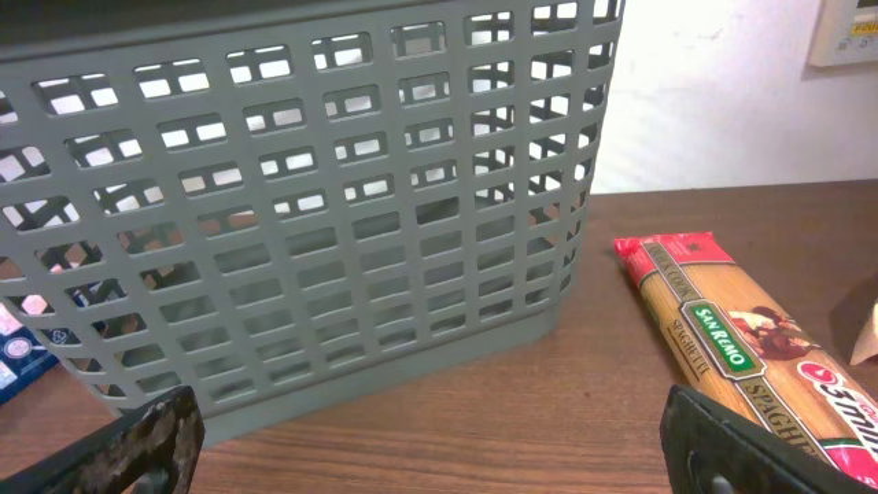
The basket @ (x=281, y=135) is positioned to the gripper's left.
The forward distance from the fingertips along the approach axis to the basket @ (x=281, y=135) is 136 mm.
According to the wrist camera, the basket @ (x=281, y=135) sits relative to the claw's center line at 32 mm up.
